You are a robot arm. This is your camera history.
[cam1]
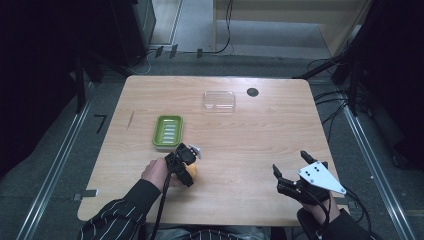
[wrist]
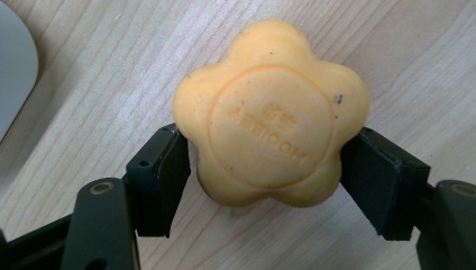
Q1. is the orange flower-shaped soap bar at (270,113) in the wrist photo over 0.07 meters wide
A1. No

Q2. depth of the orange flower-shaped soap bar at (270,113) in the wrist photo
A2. 0.064 meters

